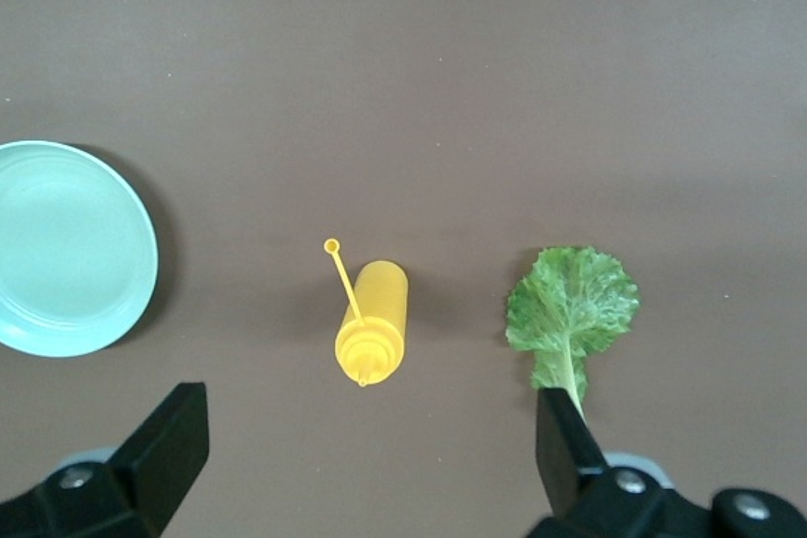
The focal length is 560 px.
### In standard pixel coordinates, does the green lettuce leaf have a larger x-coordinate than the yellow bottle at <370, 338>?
yes

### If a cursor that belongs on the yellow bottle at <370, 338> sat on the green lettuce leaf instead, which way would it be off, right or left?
right

